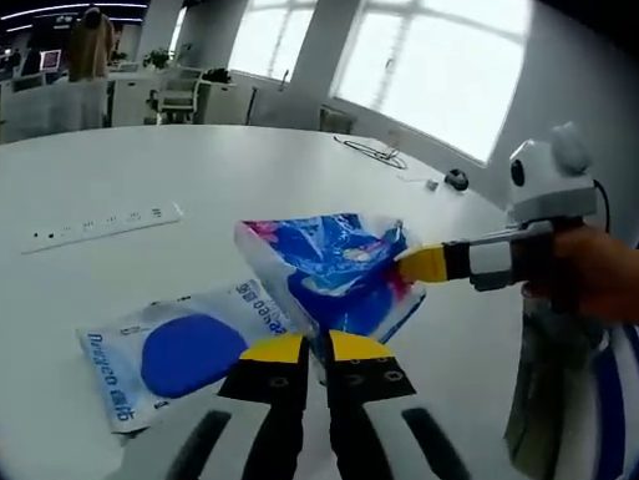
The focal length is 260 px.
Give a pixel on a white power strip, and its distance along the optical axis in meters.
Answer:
(104, 223), 0.308 meters

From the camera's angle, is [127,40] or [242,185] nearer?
[242,185]

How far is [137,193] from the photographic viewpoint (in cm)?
40.0

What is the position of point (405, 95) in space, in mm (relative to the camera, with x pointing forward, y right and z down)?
(2025, 786, -1288)

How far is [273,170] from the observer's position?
0.679 metres

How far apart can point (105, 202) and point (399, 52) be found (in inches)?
100.10

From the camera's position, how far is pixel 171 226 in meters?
0.365

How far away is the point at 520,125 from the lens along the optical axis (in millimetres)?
1426

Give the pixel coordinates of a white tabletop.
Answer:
[60,282]

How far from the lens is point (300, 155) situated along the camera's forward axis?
0.873 metres

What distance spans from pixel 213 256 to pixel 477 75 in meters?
2.307

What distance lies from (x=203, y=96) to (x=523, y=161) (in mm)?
3326

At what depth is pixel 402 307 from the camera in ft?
0.602

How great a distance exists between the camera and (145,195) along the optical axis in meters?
0.404

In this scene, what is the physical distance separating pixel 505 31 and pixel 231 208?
8.058 ft

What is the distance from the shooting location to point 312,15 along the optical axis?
2258 mm

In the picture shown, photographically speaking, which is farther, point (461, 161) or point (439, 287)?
point (461, 161)

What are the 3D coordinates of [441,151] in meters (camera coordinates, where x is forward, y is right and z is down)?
(1.933, 1.022, -0.718)

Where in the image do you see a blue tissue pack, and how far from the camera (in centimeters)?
(335, 276), 15.2 centimeters

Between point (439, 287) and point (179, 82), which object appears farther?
point (179, 82)
